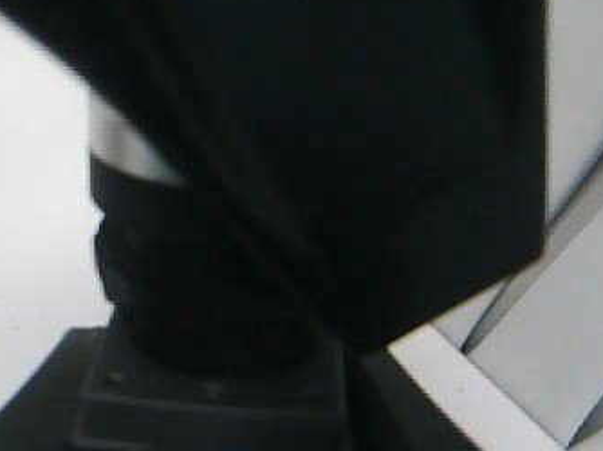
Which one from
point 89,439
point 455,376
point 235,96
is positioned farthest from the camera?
point 455,376

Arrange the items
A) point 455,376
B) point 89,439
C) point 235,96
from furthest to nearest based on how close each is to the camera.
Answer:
point 455,376 > point 89,439 > point 235,96

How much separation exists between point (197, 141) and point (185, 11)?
0.013 meters

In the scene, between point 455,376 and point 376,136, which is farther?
point 455,376

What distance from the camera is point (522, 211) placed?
9.2cm

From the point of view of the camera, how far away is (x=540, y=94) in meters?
0.085

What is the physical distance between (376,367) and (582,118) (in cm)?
36.3

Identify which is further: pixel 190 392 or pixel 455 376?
pixel 455 376

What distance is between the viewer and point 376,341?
3.79 inches

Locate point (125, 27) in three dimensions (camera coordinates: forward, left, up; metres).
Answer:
(0.063, 0.013, 0.014)

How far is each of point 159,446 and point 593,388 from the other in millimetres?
459

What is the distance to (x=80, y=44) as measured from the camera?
64 mm

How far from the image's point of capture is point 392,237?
87mm

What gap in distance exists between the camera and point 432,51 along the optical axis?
7.6 cm

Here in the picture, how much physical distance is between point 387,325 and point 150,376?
2.7cm

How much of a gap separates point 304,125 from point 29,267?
1.418 feet

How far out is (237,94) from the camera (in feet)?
0.231

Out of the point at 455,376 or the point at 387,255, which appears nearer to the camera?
the point at 387,255

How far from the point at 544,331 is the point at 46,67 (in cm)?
35.6

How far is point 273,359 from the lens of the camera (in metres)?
0.101

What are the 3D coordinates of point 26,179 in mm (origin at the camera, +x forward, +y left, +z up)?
(518, 164, 27)

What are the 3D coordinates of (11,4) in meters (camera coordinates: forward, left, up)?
(0.061, 0.020, 0.016)

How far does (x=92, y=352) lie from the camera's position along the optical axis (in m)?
0.102
